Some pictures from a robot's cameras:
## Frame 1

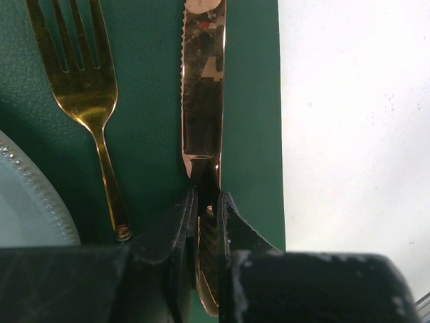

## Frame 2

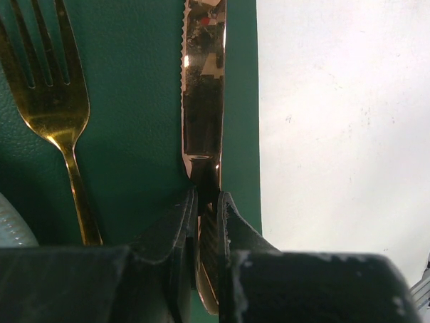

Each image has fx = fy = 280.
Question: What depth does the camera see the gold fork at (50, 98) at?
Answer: 0.099 m from the camera.

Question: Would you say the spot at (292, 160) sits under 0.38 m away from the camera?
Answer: yes

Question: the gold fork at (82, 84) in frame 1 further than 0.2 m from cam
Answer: no

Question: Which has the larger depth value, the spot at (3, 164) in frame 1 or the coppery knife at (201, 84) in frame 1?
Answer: It would be the coppery knife at (201, 84) in frame 1.

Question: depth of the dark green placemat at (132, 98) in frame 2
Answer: It's about 0.116 m away.

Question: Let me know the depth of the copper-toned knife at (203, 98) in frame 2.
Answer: Roughly 0.126 m.

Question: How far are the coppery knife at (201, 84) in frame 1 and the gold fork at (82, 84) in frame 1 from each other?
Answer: Roughly 0.048 m.

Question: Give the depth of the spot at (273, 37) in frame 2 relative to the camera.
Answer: Roughly 0.139 m from the viewpoint.

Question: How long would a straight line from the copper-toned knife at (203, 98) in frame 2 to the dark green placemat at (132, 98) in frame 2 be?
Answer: Around 0.031 m, point to point.

